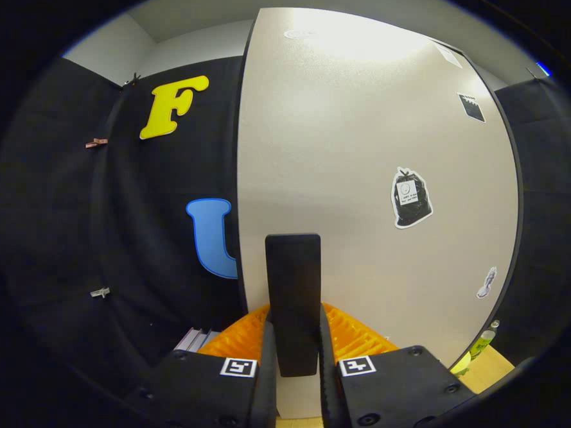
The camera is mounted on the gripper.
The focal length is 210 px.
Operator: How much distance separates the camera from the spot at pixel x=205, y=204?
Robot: 0.647 meters
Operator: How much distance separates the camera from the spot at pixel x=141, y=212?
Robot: 0.649 meters
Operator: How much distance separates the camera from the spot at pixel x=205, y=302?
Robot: 0.647 meters
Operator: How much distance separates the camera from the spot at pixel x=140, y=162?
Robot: 0.652 meters
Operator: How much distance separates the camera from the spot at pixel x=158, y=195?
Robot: 0.655 meters
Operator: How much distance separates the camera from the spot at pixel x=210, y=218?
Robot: 0.645 meters
